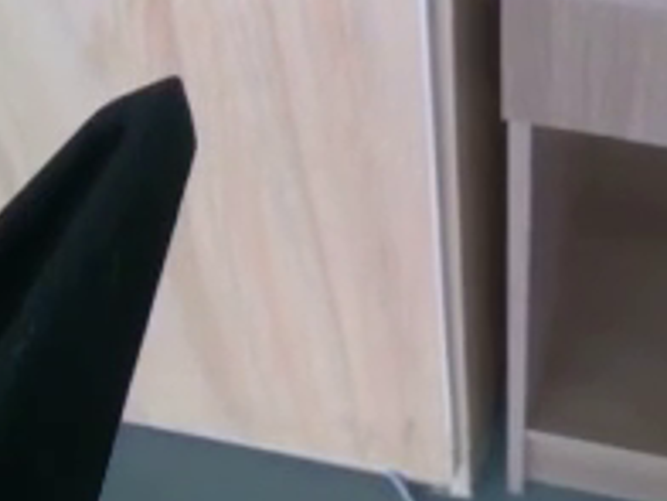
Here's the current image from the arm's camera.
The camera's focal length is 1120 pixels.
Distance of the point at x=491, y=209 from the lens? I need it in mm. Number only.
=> 798
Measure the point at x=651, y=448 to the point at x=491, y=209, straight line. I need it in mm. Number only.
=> 318
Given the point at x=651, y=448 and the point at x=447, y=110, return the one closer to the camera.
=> point at x=447, y=110
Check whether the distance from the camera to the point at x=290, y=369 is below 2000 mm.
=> Yes.
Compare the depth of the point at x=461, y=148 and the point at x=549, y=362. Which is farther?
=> point at x=549, y=362
